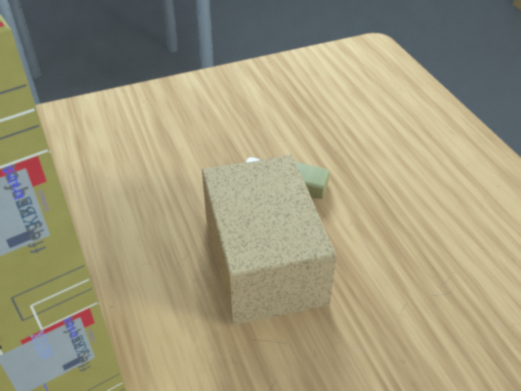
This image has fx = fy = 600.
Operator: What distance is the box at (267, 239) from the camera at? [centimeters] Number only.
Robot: 28.7
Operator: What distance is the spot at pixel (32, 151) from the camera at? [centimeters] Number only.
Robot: 14.6
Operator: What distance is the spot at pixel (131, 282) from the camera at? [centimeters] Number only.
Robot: 32.0
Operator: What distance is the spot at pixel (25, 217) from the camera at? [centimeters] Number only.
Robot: 15.7
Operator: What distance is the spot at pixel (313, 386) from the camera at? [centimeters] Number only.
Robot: 27.7
